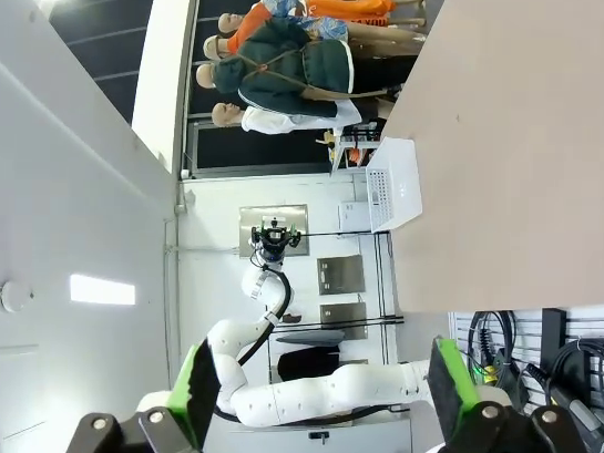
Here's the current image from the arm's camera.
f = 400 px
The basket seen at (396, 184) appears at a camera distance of 3.4 feet.
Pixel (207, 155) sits 14.8 feet from the camera.
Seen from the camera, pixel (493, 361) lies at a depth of 2.7 feet.
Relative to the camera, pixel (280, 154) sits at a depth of 15.0 feet.
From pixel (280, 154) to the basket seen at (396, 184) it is 11.9 feet.
